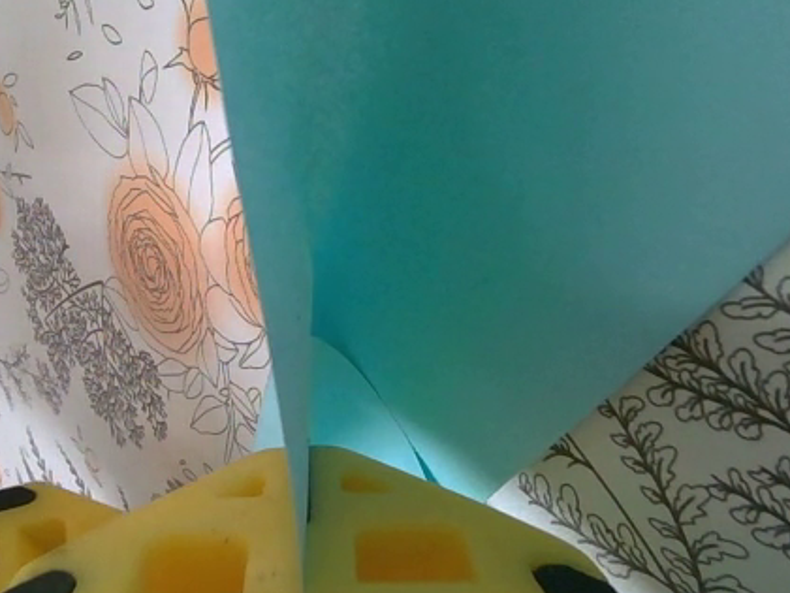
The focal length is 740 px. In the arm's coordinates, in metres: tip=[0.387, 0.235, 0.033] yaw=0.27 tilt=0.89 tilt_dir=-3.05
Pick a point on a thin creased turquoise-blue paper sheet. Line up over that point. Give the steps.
Thin creased turquoise-blue paper sheet: at (548, 6)
Going straight down, the gripper lands at: (388, 434)
Error right in the image ≈ 0.020 m
Error up in the image ≈ 0.059 m
Image right, in the arm's axes = (cos(yaw), sin(yaw)) = (cos(0.27), sin(0.27)) = (0.964, 0.267)
Image up, in the arm's axes = (-sin(yaw), cos(yaw)) = (-0.267, 0.964)
Move = error right · image right + error up · image up = 0.020 · (0.964, 0.267) + 0.059 · (-0.267, 0.964) = (0.004, 0.062) m
New position = tip + move = (0.387, 0.235) + (0.004, 0.062) = (0.391, 0.297) m
Distance to move = √(0.004² + 0.062²) = 0.062 m
Lined up before the move (within 0.02 m)? 0.062 ≥ 0.02, so no
